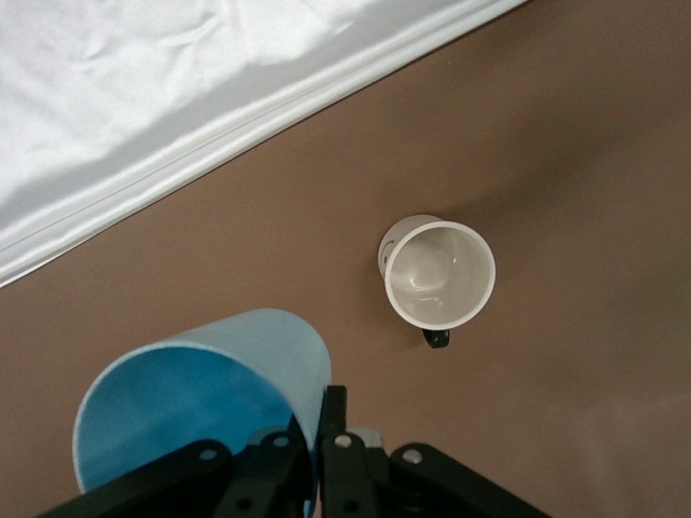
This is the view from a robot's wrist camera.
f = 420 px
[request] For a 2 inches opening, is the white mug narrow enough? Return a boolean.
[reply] False
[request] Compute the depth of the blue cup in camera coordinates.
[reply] ~6.8 inches.
